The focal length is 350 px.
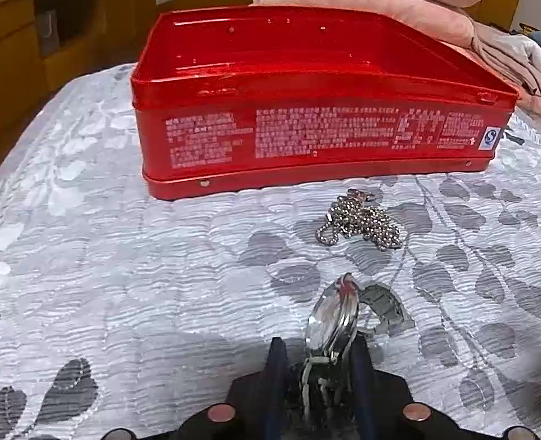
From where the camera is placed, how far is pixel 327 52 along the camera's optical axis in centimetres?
36.2

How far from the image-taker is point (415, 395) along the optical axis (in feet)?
0.356

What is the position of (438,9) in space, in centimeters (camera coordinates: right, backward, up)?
(43.9, -75.7, 61.1)

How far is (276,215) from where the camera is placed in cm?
17.8

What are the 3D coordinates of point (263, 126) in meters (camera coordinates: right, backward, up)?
(-0.004, -0.168, 0.046)

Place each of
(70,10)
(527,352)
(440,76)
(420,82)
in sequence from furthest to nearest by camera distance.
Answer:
(70,10), (440,76), (420,82), (527,352)

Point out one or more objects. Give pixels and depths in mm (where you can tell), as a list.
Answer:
- silver watch (335, 325)
- bead chain (361, 225)
- red tin (318, 139): 180 mm

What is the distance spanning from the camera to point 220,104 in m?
0.154

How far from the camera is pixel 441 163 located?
0.211 m

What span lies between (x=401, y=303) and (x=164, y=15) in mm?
322

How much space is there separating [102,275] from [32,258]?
0.049 metres

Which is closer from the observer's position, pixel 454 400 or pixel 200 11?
pixel 454 400

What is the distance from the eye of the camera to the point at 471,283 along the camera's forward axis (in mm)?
148

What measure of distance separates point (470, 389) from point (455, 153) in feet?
0.516

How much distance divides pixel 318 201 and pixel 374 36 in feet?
0.915

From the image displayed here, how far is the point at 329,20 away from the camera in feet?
1.096

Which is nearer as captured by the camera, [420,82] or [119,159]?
[420,82]

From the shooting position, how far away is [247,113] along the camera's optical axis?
0.160 m
